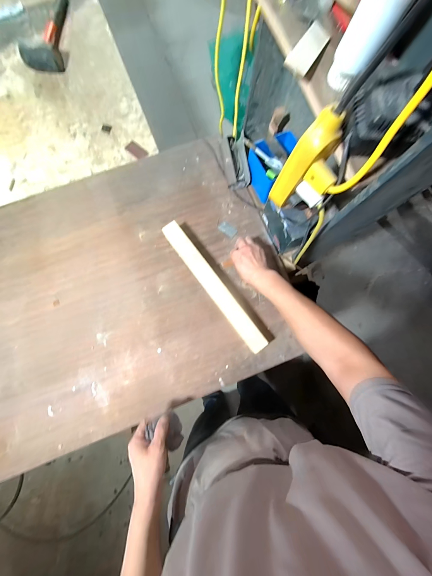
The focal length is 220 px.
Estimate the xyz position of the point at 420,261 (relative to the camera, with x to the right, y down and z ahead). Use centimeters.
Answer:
(147.6, -18.8, 161.9)

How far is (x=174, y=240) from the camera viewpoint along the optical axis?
588 mm

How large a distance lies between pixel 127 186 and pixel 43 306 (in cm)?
41.0

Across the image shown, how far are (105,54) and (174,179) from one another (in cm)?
59.8

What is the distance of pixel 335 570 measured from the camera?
185mm

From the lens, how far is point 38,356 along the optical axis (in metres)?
0.58

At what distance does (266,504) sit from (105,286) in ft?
1.85

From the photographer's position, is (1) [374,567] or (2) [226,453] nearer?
(1) [374,567]

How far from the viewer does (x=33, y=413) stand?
55.7cm

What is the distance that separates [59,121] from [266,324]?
3.119ft

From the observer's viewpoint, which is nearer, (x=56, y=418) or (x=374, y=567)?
(x=374, y=567)

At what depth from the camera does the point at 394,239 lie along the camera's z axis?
157.6 centimetres

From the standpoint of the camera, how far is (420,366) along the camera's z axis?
1439mm

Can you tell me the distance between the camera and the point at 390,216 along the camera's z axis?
1637mm

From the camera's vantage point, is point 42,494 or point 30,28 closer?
point 30,28

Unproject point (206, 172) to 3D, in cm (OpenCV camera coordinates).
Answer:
(-3.0, -34.9, 68.2)

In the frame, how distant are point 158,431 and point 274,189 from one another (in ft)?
1.63

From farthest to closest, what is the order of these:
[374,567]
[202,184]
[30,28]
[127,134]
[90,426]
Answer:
[30,28] > [127,134] > [202,184] > [90,426] > [374,567]

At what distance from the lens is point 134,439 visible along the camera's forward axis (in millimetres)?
433

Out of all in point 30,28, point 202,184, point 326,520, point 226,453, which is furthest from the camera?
point 30,28

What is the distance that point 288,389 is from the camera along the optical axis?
1.35m

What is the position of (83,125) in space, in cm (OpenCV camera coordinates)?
(-44.7, -54.5, 75.5)

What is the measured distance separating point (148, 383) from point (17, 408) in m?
0.33
